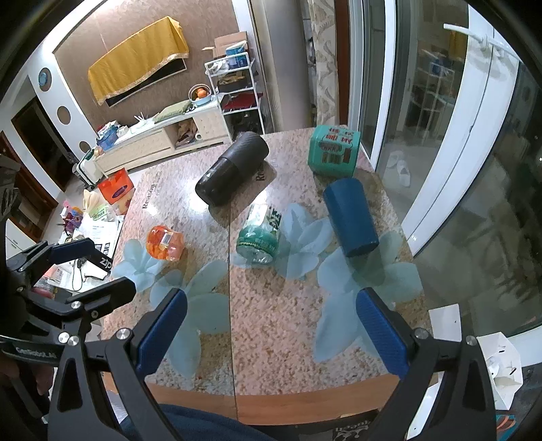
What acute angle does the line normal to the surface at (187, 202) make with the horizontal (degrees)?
90 degrees

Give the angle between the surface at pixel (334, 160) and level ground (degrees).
61 degrees

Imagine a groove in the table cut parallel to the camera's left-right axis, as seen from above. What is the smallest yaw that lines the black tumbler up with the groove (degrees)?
53 degrees

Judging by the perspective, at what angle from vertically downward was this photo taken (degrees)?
35 degrees

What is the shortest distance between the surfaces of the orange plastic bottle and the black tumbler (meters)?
0.077 m

